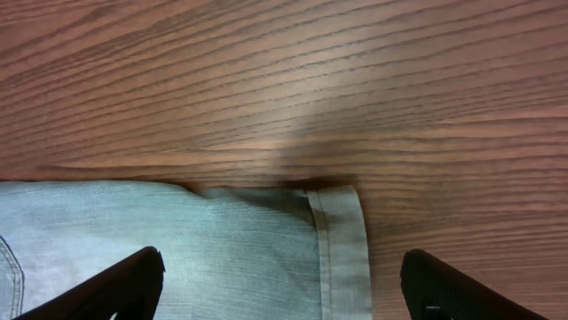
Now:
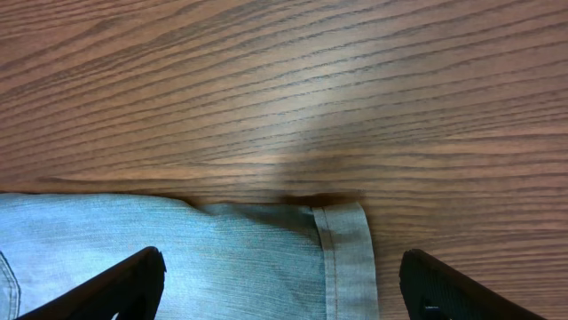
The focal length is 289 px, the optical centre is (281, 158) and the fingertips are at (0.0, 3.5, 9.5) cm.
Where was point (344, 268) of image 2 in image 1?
[338, 247]
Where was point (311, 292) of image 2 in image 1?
[306, 271]
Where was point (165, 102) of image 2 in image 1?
[163, 89]
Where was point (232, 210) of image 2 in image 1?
[228, 194]
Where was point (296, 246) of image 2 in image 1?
[291, 227]
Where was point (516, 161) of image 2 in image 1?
[505, 144]
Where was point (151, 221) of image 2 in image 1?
[149, 206]
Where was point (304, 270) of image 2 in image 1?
[299, 250]
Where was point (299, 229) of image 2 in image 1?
[294, 211]
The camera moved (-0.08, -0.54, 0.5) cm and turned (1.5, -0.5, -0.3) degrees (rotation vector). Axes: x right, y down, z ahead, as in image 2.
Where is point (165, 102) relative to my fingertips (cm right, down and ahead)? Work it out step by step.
Match in image 1: (163, 89)
Lens distortion: small
With the camera's turn undone = (163, 89) rotated by (-1.5, 0.5, 0.3) degrees = (167, 97)
Parallax in y = 97 − 102 = -5 px, too small to triangulate
Estimated depth ≈ 22.6 cm
Right of the camera = (x − centre x) × depth ÷ focal length = (165 − 281) × 22.6 ÷ 289 = -9.1 cm
Down from the camera = (y − centre y) × depth ÷ focal length = (102 − 158) × 22.6 ÷ 289 = -4.4 cm
Offset = (right, down, depth) − fingertips = (-9.1, -4.4, 22.6) − (0.0, 3.5, 9.5) = (-9.1, -7.9, 13.1) cm
Between the fingers? no
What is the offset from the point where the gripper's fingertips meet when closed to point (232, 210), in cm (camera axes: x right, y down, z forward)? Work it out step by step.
Match in image 1: (228, 194)
Lens distortion: small
With the camera's turn undone = (228, 194) rotated by (-1.5, 0.5, 0.3) degrees = (230, 201)
Parallax in y = 201 − 210 = -9 px, too small to triangulate
Estimated depth ≈ 22.4 cm
Right of the camera = (x − centre x) × depth ÷ focal length = (232 − 281) × 22.4 ÷ 289 = -3.8 cm
Down from the camera = (y − centre y) × depth ÷ focal length = (210 − 158) × 22.4 ÷ 289 = 4.0 cm
Offset = (right, down, depth) − fingertips = (-3.8, 4.0, 22.4) − (0.0, 3.5, 9.5) = (-3.8, 0.5, 12.9) cm
Between the fingers? no
